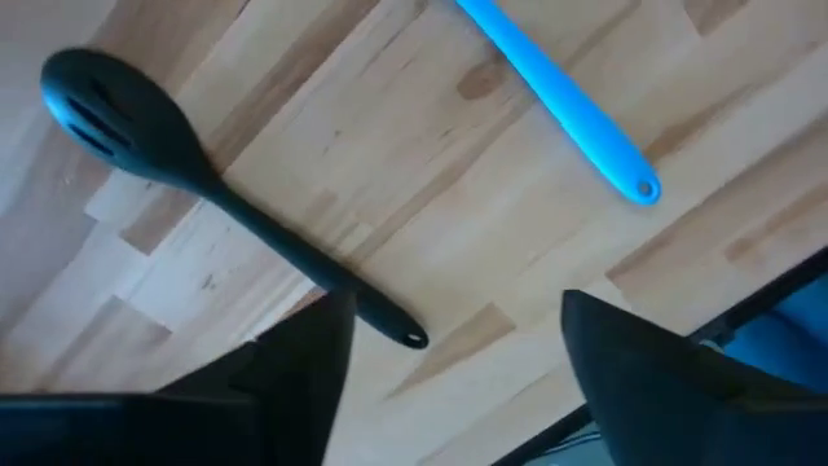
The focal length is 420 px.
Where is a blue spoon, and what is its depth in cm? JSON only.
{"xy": [556, 89], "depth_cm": 22.2}
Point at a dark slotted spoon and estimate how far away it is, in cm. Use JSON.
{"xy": [194, 181], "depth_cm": 23.4}
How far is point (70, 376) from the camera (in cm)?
29.7
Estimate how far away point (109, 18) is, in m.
0.204
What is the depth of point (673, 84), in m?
0.234
